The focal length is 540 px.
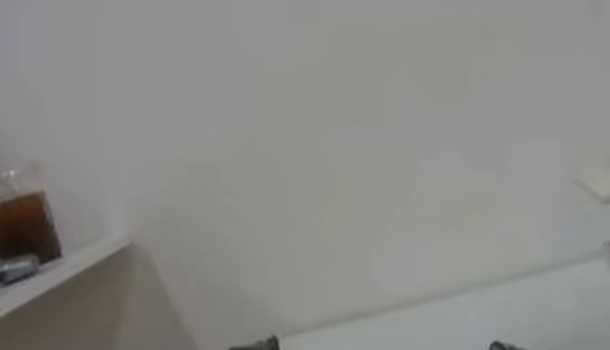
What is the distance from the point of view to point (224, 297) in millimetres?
730

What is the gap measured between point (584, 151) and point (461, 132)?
0.151 metres

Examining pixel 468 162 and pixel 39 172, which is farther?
pixel 39 172

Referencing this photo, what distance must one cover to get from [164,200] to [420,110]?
35.1cm

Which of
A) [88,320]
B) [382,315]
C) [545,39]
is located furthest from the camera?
[88,320]

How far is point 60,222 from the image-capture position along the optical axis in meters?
0.760

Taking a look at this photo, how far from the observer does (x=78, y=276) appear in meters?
0.770

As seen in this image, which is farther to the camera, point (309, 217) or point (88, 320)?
point (88, 320)

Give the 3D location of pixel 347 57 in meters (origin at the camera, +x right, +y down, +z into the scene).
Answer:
(0.053, -0.139, 0.655)

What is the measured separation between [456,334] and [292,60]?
374mm

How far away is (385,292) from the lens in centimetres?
68.5

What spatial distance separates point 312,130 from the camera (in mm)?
674

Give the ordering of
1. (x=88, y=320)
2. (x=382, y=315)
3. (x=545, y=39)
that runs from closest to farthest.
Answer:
(x=545, y=39) < (x=382, y=315) < (x=88, y=320)

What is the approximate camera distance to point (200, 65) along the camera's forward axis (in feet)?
2.261

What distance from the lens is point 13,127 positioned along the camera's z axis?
2.456 feet

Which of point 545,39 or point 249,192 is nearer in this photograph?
point 545,39

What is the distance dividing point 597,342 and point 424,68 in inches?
14.14

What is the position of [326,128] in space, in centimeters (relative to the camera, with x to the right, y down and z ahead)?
(2.9, -5.6, 67.1)

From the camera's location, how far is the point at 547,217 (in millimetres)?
636

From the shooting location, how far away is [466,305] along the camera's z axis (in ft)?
2.026

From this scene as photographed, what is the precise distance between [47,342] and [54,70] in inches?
15.15

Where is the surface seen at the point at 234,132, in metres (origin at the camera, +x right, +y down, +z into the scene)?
(-0.086, -0.052, 0.693)

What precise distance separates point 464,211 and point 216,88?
34.4 cm
